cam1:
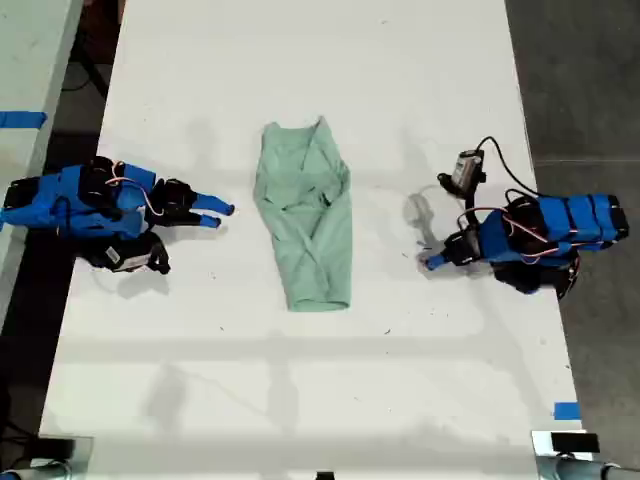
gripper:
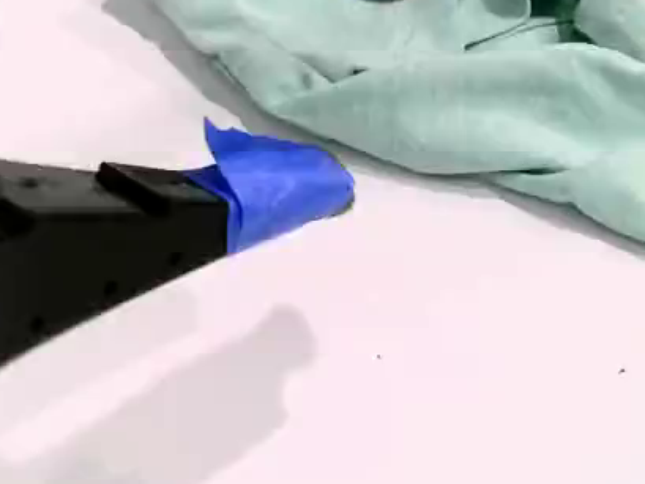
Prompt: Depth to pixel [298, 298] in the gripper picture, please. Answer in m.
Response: 0.175

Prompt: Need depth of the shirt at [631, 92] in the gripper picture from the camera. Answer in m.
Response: 0.198

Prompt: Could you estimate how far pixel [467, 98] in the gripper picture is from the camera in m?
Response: 0.197

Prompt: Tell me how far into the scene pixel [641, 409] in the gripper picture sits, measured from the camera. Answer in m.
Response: 0.147

